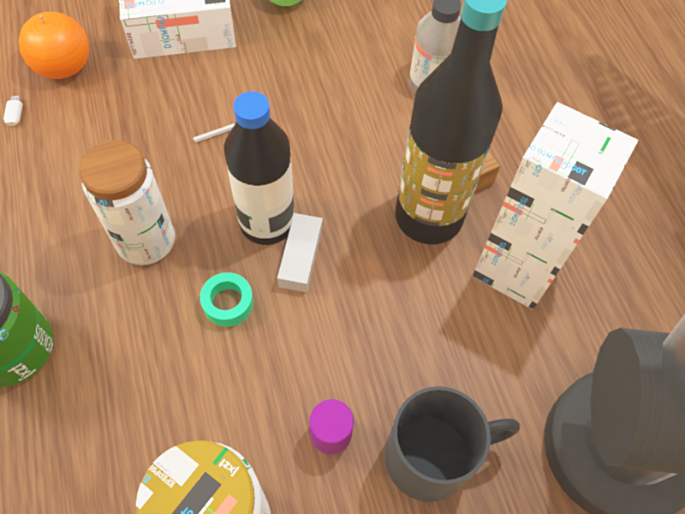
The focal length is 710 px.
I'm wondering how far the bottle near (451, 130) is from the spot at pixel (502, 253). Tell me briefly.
The 3D distance between the spot at pixel (502, 253) and the bottle near (451, 130) comes to 14.6 cm.
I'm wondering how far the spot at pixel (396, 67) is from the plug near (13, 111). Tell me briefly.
The 3D distance between the plug near (13, 111) and the spot at pixel (396, 67) comes to 45.3 cm.
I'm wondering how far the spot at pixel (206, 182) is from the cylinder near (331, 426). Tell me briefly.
The 3D distance between the cylinder near (331, 426) and the spot at pixel (206, 182) comes to 31.9 cm.
